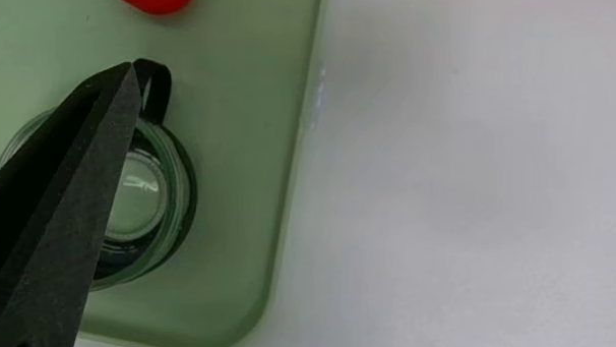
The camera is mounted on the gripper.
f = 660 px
What is the distance between the camera and the spot at pixel 417,134?
A: 209 mm
B: 309 mm
C: 141 mm
B
What distance is the spot at pixel 490,267 from the camera at?
A: 303 mm
B: 181 mm
C: 108 mm
D: 65 mm
A
How far is the spot at pixel 542,264 located from the spot at pixel 607,159?
A: 57 mm
B: 33 mm
C: 100 mm
A
